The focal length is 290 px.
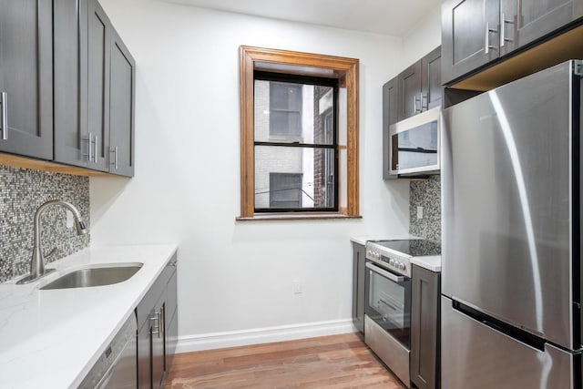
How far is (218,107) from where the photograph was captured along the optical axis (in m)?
2.50

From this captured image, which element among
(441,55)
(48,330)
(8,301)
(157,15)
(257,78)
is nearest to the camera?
(48,330)

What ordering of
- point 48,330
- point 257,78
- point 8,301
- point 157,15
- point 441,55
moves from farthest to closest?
point 257,78, point 157,15, point 441,55, point 8,301, point 48,330

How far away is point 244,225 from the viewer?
8.44 feet

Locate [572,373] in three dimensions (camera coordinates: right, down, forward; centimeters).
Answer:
(103, 65, 107)

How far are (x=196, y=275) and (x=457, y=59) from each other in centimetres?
243

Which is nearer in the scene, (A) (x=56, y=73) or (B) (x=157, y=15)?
(A) (x=56, y=73)

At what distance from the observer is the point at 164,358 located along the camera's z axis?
185cm

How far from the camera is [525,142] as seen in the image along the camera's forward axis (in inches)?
47.8

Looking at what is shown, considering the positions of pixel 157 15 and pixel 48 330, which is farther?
pixel 157 15

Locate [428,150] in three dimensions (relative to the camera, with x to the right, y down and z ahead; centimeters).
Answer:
(98, -31, 211)

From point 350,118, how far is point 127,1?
2078 mm

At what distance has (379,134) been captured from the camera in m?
2.87

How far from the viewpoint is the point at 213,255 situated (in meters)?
2.52

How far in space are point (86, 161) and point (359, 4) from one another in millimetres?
2312

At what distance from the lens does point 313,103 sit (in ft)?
9.84

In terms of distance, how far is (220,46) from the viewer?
8.21ft

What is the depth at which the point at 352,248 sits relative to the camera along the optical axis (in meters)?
2.80

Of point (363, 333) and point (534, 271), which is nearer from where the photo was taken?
point (534, 271)

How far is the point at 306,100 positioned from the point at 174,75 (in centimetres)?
125

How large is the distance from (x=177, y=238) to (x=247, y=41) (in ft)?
5.86

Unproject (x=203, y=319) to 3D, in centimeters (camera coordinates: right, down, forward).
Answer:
(-75, 106, 250)

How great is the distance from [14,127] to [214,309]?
2.00 metres
